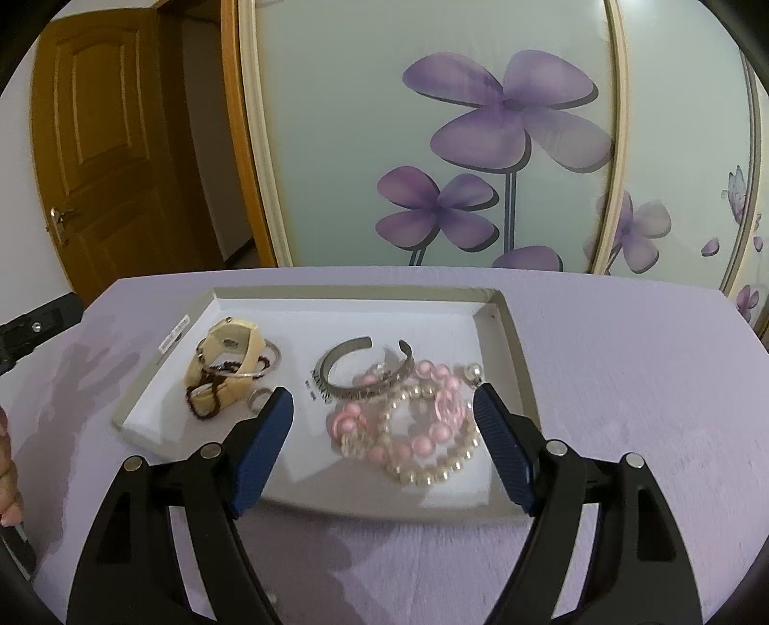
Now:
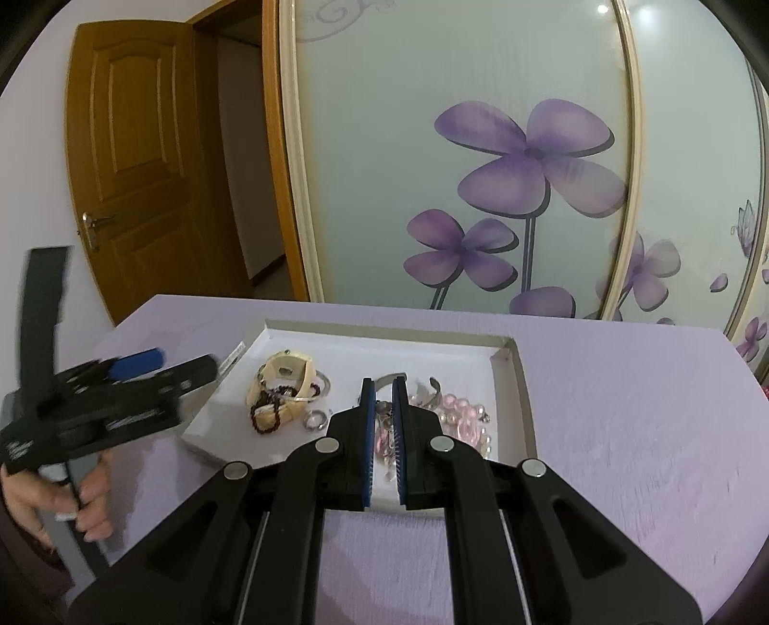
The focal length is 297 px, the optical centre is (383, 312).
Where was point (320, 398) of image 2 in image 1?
[268, 373]
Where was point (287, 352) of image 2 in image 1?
[229, 320]
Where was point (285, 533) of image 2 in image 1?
on the gripper
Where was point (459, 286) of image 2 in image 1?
[436, 247]
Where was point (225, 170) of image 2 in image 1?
[193, 151]
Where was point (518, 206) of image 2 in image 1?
[497, 159]
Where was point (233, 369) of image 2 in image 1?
[177, 347]
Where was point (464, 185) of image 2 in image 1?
[437, 139]
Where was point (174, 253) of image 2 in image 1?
[144, 239]
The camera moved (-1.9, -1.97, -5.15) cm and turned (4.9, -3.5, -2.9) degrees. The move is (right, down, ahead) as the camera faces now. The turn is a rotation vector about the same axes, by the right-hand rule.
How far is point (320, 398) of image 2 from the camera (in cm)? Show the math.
Same point in image 1: (268, 373)
Lens distortion: too large to triangulate
Estimated depth ≈ 27.0 cm
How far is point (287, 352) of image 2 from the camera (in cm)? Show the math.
Same point in image 1: (229, 320)
Lens distortion: too large to triangulate
Estimated depth ≈ 27.3 cm
